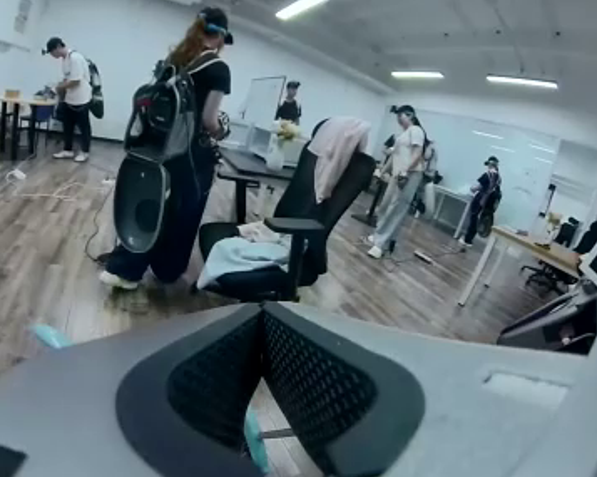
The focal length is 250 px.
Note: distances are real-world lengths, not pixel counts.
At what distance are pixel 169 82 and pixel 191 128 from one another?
222 mm

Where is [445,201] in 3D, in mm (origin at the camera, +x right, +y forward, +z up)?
(3067, 4979, 643)

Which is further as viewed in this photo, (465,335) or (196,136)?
(465,335)

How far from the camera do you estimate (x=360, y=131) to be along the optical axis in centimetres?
105.0

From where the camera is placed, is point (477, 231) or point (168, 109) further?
point (477, 231)

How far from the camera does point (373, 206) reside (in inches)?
150.72

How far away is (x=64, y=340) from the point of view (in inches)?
11.03

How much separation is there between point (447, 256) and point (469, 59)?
4.15m

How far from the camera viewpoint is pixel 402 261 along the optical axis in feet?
9.24

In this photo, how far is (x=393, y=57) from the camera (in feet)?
16.73

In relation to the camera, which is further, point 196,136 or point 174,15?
point 174,15

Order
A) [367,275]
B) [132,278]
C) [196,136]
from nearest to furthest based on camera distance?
[196,136], [132,278], [367,275]

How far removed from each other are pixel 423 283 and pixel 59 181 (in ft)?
12.54

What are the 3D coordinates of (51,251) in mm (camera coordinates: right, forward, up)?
(-1528, 1189, -180)

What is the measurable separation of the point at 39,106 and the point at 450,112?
24.377ft

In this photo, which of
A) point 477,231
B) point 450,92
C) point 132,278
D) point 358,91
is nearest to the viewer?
point 132,278

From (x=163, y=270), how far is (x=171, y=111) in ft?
2.89

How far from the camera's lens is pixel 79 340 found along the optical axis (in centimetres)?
88.5

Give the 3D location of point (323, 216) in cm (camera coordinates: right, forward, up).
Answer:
(11.9, 120.3, 10.0)

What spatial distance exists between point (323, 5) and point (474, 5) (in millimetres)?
2738

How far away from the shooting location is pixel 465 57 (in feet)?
13.01

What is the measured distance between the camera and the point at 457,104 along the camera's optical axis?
463.1 cm

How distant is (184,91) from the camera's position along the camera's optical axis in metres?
0.88
